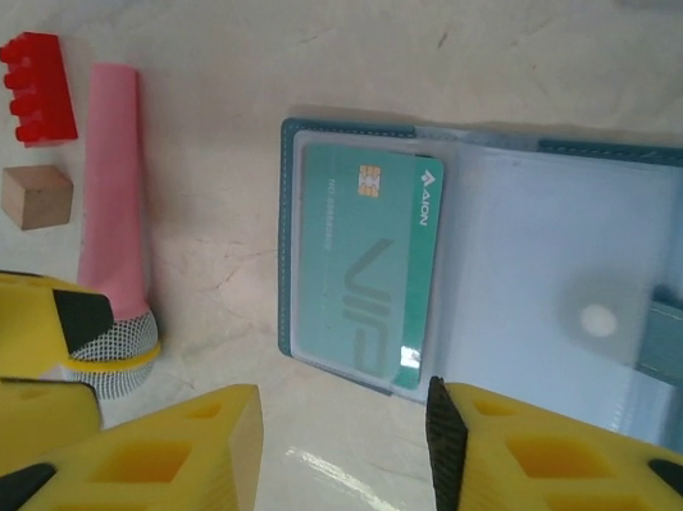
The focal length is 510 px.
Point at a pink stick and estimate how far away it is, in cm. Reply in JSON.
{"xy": [112, 192], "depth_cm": 25.5}
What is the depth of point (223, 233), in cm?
24.5
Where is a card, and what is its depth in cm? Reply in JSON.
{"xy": [370, 263], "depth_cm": 18.3}
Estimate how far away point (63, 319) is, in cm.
20.3
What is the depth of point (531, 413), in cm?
7.5
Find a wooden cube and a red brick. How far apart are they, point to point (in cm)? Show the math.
Wooden cube: pixel (37, 195), depth ≈ 30.6 cm
Red brick: pixel (35, 103), depth ≈ 29.5 cm
Difference across the image ≈ 5.4 cm
Depth difference = 30.6 - 29.5 = 1.1 cm
Distance = √(difference across the image² + depth difference²) = √(5.4² + 1.1²) = 5.5 cm
